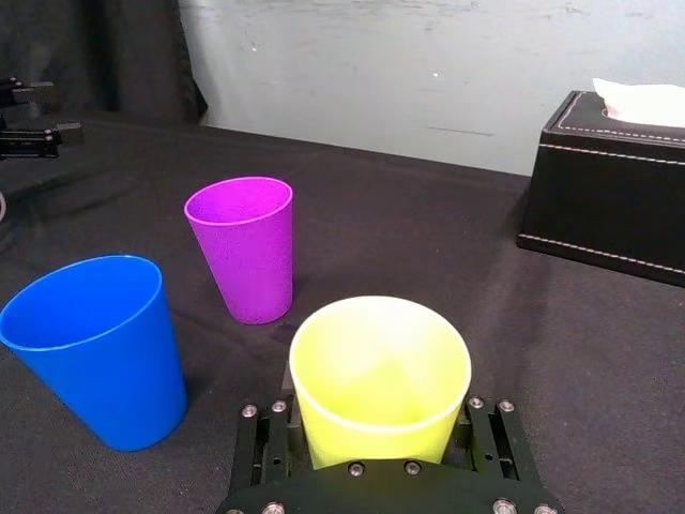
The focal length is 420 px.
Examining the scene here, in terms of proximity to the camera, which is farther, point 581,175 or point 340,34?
point 340,34

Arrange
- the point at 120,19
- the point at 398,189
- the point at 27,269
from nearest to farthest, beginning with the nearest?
the point at 27,269, the point at 398,189, the point at 120,19

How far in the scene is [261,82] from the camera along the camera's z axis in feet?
2.997

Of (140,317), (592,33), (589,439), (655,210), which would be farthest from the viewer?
(592,33)

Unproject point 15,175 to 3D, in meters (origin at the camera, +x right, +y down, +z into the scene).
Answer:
(-0.418, -0.112, 0.526)

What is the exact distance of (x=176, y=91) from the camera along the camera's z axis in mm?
854

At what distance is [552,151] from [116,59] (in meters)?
0.861

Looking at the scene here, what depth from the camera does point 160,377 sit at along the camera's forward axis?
0.191 metres

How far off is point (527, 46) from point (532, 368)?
0.555 m

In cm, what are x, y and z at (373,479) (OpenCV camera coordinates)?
(0.7, 6.1, 12.0)

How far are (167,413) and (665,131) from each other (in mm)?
342

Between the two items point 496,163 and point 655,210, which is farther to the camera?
point 496,163

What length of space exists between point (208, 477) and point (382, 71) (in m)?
0.724

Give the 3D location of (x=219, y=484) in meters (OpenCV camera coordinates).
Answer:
(-0.058, 0.100, 0.190)

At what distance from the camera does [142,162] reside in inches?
21.40

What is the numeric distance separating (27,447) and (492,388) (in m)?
0.242

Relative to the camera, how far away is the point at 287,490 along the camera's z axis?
117 millimetres

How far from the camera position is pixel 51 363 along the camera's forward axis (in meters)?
0.155

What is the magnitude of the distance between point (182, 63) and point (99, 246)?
60.8cm

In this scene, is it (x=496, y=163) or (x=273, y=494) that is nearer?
(x=273, y=494)

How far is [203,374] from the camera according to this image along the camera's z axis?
0.805 ft

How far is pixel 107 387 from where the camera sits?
171 millimetres

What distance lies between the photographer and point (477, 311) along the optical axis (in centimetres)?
28.1
